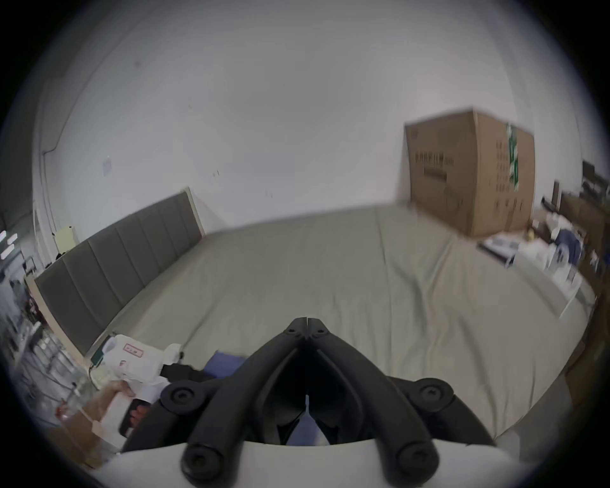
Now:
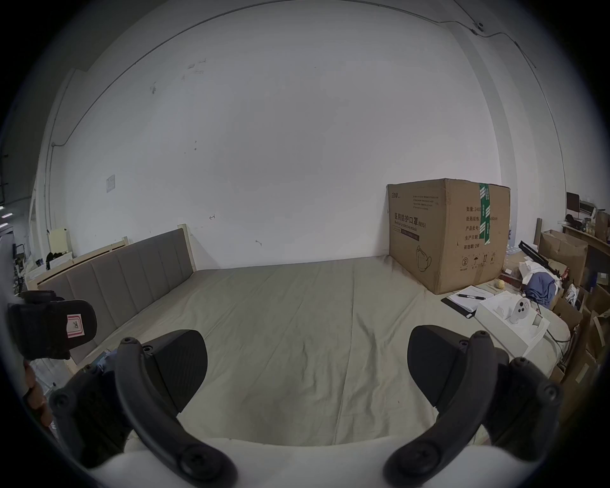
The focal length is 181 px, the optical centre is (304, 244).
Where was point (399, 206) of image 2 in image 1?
[420, 146]
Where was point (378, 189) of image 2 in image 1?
[395, 132]
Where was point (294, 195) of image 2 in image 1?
[304, 140]
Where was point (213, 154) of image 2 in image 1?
[210, 110]
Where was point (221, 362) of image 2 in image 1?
[235, 328]
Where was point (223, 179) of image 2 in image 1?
[223, 133]
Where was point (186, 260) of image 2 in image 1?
[193, 224]
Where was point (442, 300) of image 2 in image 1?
[477, 246]
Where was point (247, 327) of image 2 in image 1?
[263, 282]
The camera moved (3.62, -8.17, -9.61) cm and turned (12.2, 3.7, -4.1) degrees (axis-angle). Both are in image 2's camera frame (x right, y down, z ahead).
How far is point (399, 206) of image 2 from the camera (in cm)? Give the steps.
Match in image 1: (420, 146)
Lens distortion: too large to triangulate
Depth ≈ 99.9 cm
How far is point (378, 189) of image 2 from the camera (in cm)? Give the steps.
Match in image 1: (395, 132)
Lens distortion: too large to triangulate
Depth ≈ 112.8 cm
